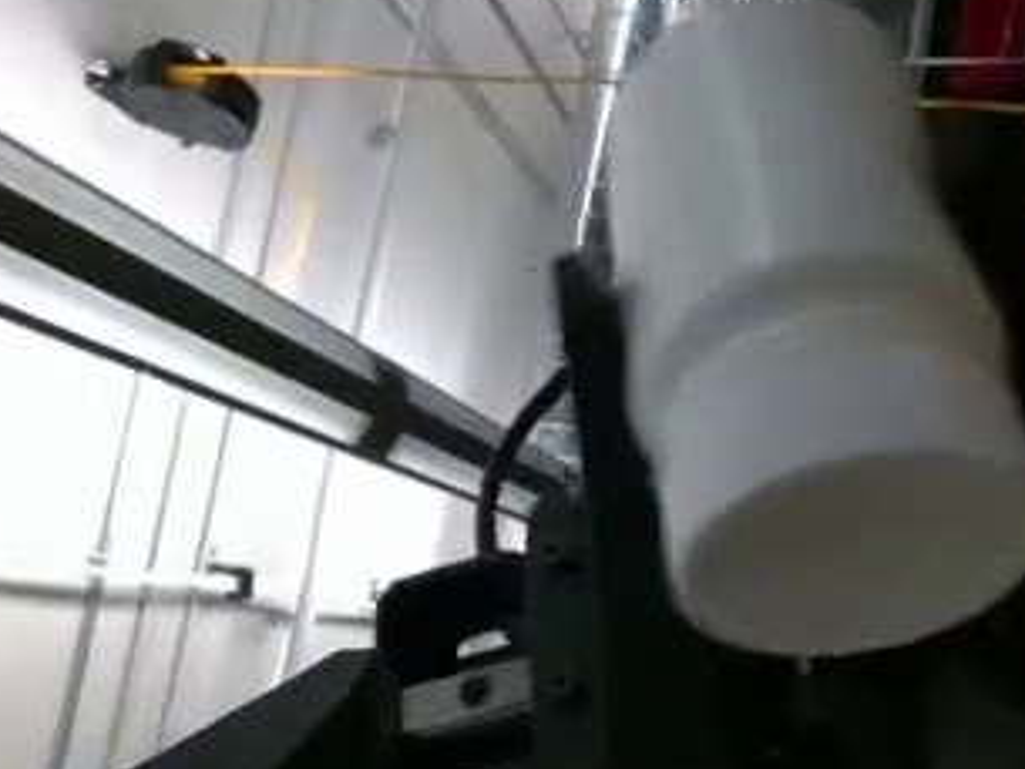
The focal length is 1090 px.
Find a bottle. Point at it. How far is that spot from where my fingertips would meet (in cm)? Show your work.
Where the fingertips would meet: at (646, 692), depth ≈ 10.9 cm
Bottle: at (825, 317), depth ≈ 9.6 cm
Forward = object depth - fingertip depth = 9.6 - 10.9 = -1.3 cm
Right of the fingertips ≈ 1.5 cm
Down from the fingertips ≈ -3.5 cm
Straight-line distance = sqrt(forward^2 + right^2 + down^2) = sqrt((-1.3)^2 + 1.5^2 + (-3.5)^2) = 4.0 cm
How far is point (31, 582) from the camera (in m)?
2.333
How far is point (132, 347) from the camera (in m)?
1.588
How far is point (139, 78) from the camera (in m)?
2.247
